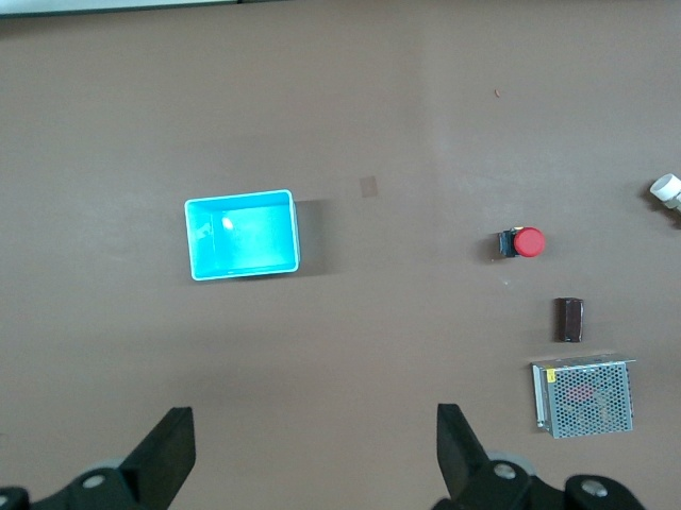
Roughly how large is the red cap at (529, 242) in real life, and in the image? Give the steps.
True size ~ 3.8 cm
Edge pixels: (514, 242), (545, 242)
Apparent size = 545 - 514 = 31 px
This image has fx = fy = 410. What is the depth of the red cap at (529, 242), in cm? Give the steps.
Depth = focal length * true size / apparent size = 410 * 3.8 / 31 = 50.3 cm
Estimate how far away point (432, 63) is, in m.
0.596
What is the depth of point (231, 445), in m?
0.621
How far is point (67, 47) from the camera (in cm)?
61.5
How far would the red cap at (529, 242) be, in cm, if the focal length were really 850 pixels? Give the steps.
Depth = focal length * true size / apparent size = 850 * 3.8 / 31 = 104.2 cm
